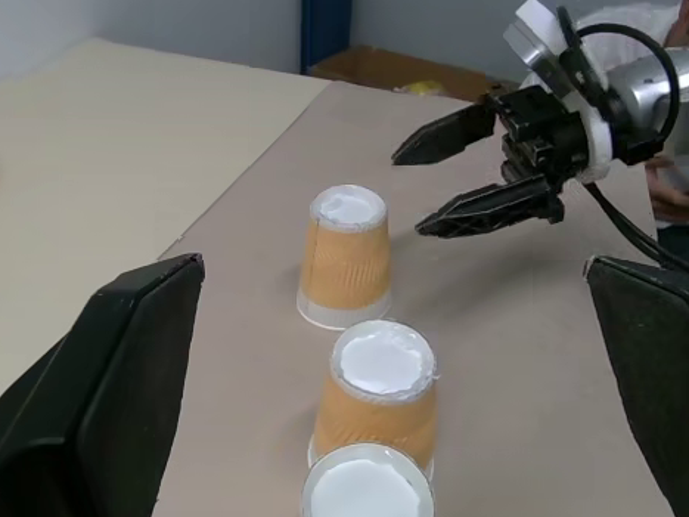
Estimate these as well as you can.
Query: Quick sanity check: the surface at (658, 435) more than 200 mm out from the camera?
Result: No
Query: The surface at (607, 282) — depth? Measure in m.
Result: Approx. 0.097 m
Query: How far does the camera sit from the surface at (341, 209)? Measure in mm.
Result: Approx. 382 mm
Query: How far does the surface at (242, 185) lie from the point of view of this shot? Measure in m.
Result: Approx. 0.556 m
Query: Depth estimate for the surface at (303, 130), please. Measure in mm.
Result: Approx. 657 mm
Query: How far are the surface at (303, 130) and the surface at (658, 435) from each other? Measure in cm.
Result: Approx. 60.6 cm
